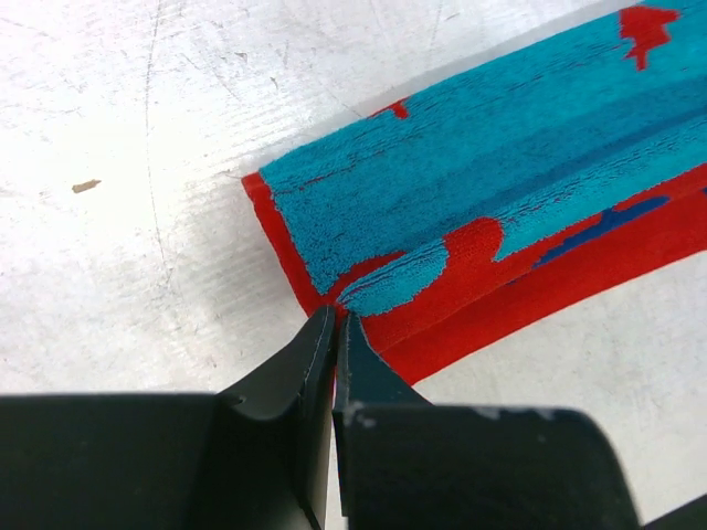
pixel (259, 204) distance from viewpoint - 7.9 inches.
pixel (338, 61) distance from lens - 7.8 inches.
true distance pixel (412, 112) to pixel (259, 204) - 3.3 inches.
point-to-point distance pixel (408, 158)–pixel (177, 94) - 4.2 inches.
pixel (177, 94) camera distance - 7.5 inches.
pixel (408, 158) distance from viewpoint - 7.9 inches.
